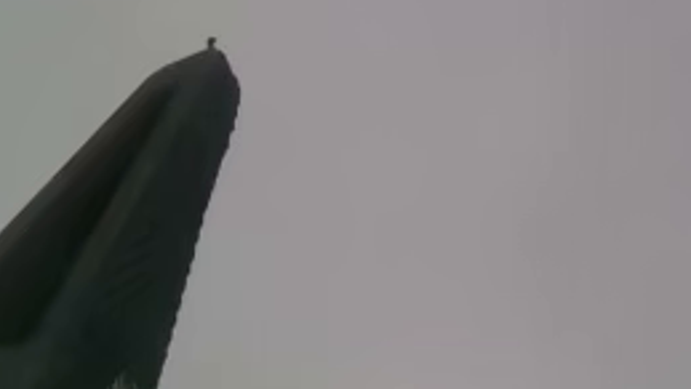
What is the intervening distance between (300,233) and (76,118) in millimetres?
103

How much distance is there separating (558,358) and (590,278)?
0.099 feet

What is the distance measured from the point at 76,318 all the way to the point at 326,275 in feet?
0.636

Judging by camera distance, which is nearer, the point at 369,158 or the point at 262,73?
the point at 369,158

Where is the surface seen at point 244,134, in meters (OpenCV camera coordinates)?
(-0.035, -0.022, 0.320)

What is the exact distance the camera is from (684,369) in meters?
0.241

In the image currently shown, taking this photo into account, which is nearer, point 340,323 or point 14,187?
point 340,323

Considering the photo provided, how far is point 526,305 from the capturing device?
26.1 centimetres

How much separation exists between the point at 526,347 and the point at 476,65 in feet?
0.409

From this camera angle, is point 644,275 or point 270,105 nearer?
point 644,275

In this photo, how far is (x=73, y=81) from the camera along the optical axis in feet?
1.141

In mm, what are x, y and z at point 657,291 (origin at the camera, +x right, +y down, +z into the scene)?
(96, 30, 258)

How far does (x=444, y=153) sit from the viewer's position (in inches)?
11.99

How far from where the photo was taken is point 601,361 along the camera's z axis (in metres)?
0.246

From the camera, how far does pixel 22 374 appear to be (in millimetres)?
79

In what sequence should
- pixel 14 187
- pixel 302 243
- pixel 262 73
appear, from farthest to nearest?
pixel 262 73 → pixel 14 187 → pixel 302 243

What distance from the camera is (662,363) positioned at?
0.798 ft

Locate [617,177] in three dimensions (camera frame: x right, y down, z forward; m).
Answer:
(0.094, -0.006, 0.289)

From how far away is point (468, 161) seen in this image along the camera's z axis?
301 mm

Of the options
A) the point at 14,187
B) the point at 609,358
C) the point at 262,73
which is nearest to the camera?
the point at 609,358

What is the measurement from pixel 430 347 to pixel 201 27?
0.176 meters

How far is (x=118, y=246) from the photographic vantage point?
0.301 feet

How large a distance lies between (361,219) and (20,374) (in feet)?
0.698
